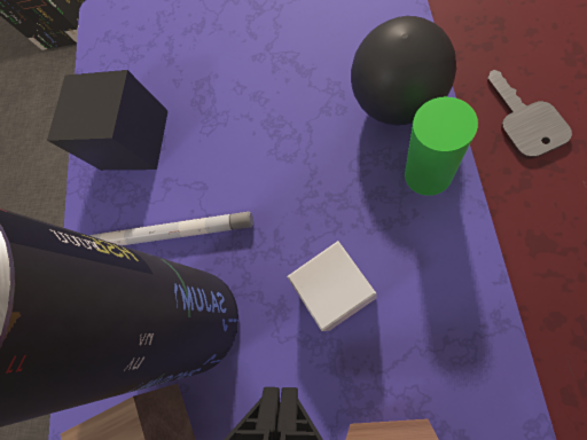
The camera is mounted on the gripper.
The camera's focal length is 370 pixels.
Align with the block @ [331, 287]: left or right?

right

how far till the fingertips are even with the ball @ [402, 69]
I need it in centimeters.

3.0

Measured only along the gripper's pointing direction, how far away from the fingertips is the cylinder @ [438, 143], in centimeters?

0.8

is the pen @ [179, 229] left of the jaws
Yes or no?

yes

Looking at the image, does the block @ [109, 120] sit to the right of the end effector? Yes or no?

no

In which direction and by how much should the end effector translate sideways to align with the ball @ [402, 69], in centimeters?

right 5.2

